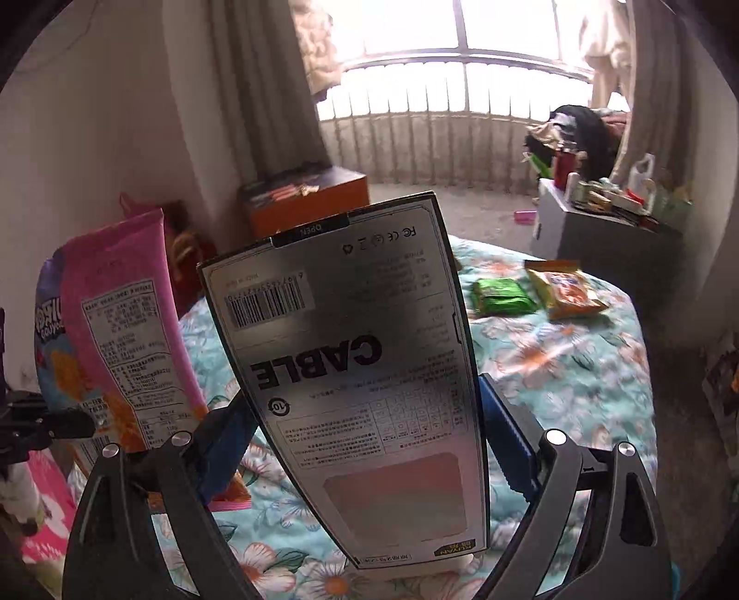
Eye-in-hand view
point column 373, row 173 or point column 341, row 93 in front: Point column 341, row 93.
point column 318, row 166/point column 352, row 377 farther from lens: Point column 318, row 166.
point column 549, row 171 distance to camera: 105 centimeters.
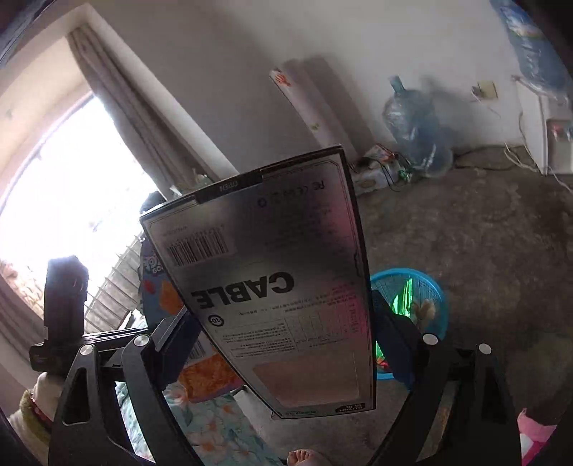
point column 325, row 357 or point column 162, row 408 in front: Point column 162, row 408.
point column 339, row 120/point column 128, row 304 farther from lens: Point column 128, row 304.
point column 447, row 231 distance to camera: 63 centimeters.
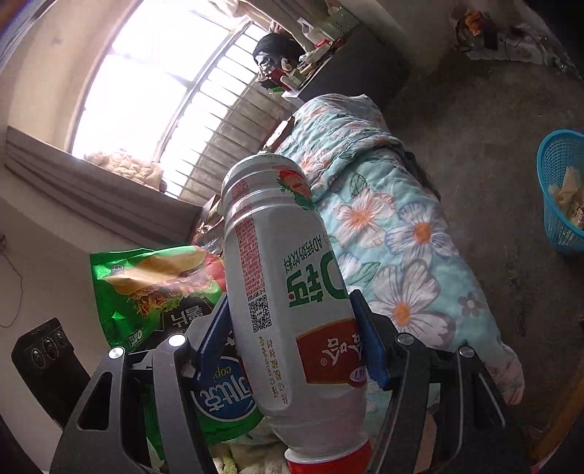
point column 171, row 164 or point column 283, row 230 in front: Point column 283, row 230.
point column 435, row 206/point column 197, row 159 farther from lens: Point column 197, row 159.
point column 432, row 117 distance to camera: 70 centimeters.
